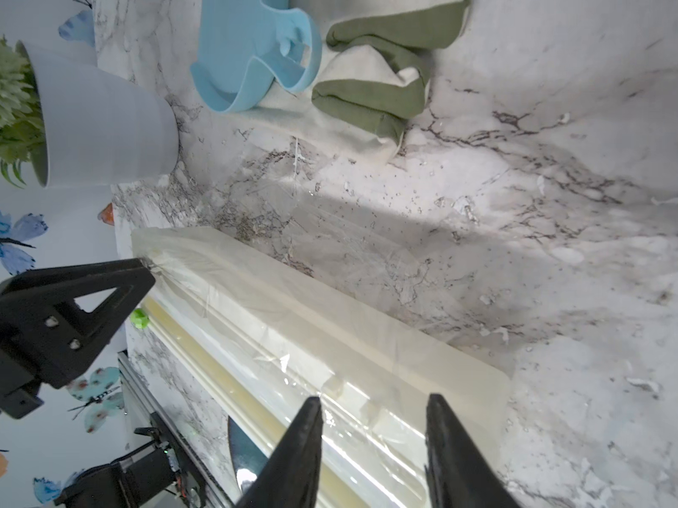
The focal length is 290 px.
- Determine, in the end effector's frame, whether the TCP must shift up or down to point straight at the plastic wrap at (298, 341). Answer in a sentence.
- It's down in the gripper's frame.
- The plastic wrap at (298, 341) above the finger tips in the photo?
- Yep.
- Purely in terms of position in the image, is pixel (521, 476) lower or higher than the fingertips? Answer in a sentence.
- In the image, pixel (521, 476) appears lower than the fingertips.
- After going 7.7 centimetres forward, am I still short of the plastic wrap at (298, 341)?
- Nope
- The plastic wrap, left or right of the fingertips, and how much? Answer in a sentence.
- My estimate is 3.8 centimetres left.
